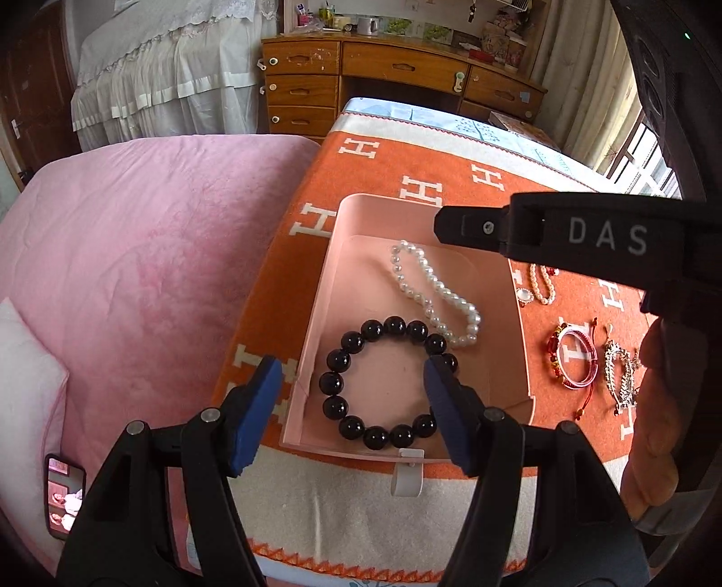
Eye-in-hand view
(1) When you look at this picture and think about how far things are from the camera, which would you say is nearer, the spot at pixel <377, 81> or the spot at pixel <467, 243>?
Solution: spot at pixel <467, 243>
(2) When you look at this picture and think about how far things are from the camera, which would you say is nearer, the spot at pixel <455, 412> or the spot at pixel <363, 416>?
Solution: spot at pixel <455, 412>
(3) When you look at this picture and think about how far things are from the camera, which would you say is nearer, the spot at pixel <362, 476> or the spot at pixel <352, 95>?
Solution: spot at pixel <362, 476>
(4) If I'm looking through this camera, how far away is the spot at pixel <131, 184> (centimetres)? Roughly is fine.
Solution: 49
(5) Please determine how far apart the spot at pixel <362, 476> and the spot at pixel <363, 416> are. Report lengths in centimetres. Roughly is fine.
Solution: 4
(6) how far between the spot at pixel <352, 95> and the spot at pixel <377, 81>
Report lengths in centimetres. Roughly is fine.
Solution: 13
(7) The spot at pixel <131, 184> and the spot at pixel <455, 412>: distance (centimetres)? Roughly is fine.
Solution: 77
